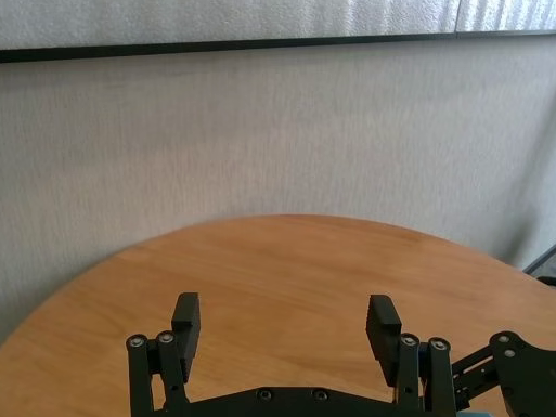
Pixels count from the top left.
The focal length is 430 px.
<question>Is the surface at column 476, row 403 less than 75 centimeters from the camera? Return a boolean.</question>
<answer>True</answer>
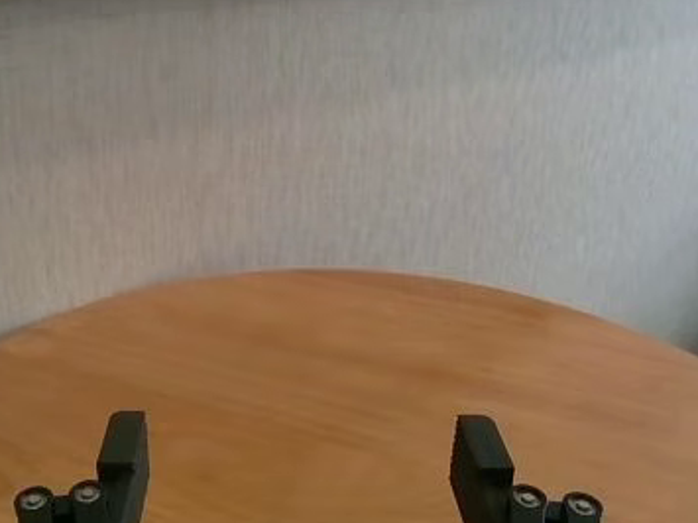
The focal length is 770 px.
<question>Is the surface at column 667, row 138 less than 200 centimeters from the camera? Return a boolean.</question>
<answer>True</answer>
